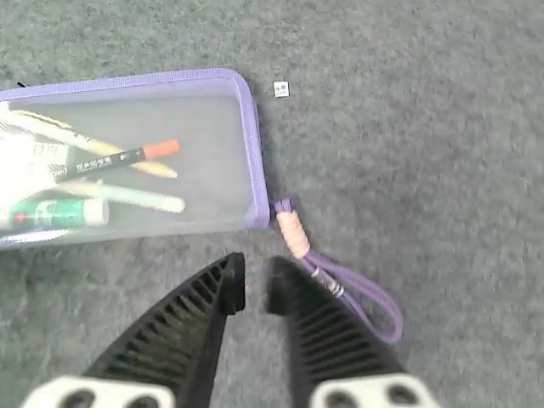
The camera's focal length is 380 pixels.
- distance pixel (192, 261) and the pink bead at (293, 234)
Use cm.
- 7.9 cm
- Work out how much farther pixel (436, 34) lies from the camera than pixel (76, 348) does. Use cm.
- 9.3 cm
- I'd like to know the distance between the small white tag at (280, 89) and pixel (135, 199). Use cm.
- 15.0 cm
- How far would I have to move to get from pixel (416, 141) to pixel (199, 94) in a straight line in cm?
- 19.1 cm
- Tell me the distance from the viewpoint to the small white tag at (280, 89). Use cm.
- 33.0 cm
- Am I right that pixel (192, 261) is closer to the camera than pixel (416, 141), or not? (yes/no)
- yes
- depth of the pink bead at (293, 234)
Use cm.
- 29.4 cm
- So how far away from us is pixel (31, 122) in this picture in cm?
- 29.8 cm
